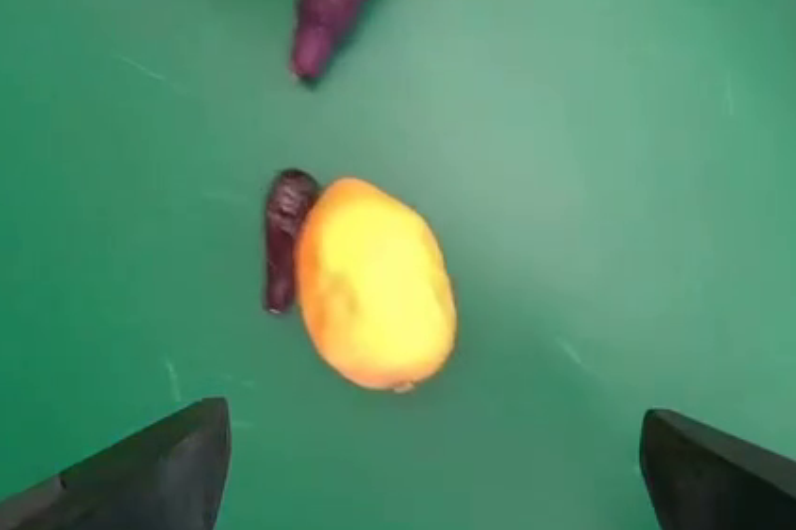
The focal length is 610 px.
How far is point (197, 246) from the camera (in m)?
0.263
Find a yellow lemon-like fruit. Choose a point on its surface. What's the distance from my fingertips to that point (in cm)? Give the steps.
Where the fingertips would meet: pixel (445, 427), depth ≈ 10.9 cm
Yellow lemon-like fruit: pixel (376, 298), depth ≈ 20.3 cm
Ahead = object depth - fingertip depth = 20.3 - 10.9 = 9.4 cm
Right of the fingertips ≈ -1.4 cm
Down from the fingertips ≈ -2.6 cm
Straight-line distance = √(ahead² + right² + down²) = √(9.4² + (-1.4)² + (-2.6)²) = 9.9 cm
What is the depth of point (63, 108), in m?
0.264
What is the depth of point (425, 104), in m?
0.247
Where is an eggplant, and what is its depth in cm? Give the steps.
Location: (297, 187)
Edge pixels: (266, 307), (298, 170)
Size in pixels = √((298 - 266)² + (307 - 170)²) = 141 px
Physical size ≈ 5.7 cm
Distance from the camera = focal length × physical size / size in pixels = 610 × 5.7 / 141 = 24.7 cm
